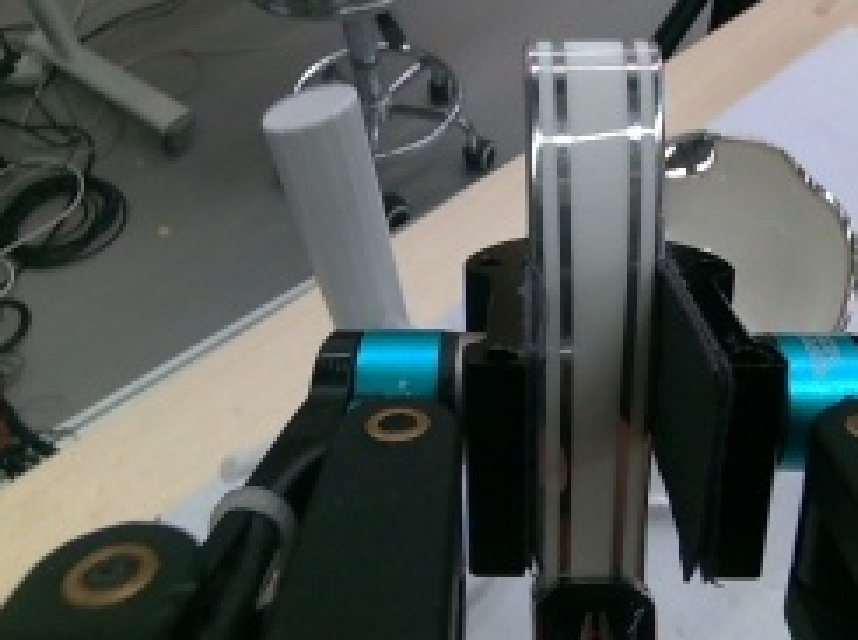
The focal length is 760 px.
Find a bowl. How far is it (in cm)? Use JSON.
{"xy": [779, 232], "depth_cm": 38.9}
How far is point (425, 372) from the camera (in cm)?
8.7
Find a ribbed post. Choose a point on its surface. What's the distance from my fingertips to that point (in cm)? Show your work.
Where the fingertips would meet: pixel (588, 312), depth: about 11.2 cm
Ribbed post: pixel (341, 215), depth: about 15.9 cm
Ahead = object depth - fingertip depth = 15.9 - 11.2 = 4.7 cm
Right of the fingertips: about -4.7 cm
Down from the fingertips: about -1.8 cm
Distance = sqrt(ahead^2 + right^2 + down^2) = sqrt(4.7^2 + (-4.7)^2 + (-1.8)^2) = 6.9 cm
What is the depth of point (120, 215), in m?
1.38
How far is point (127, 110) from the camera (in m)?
1.50
